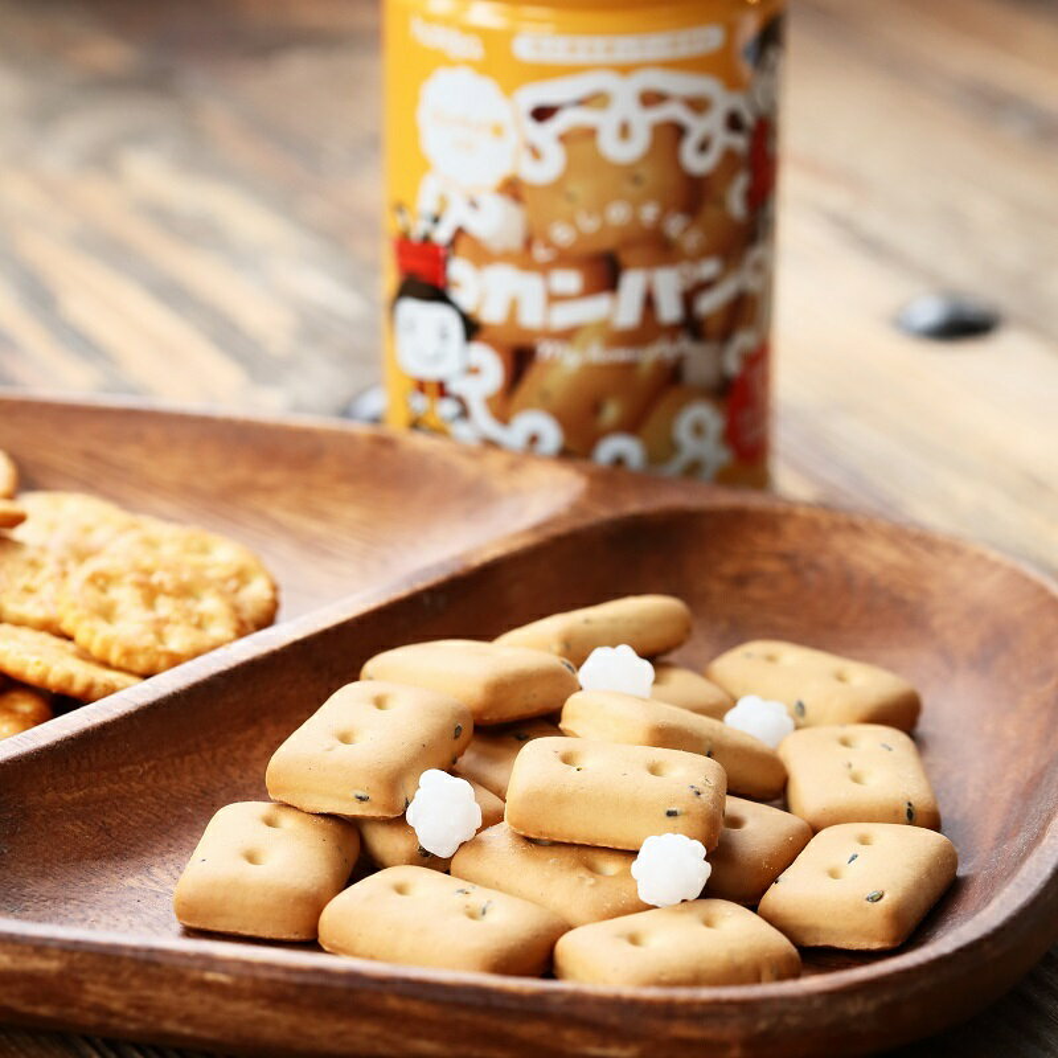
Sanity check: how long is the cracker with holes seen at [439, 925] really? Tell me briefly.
Estimated 0.03 metres.
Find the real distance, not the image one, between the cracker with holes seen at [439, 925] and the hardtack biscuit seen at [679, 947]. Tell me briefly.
0.03 metres or so.
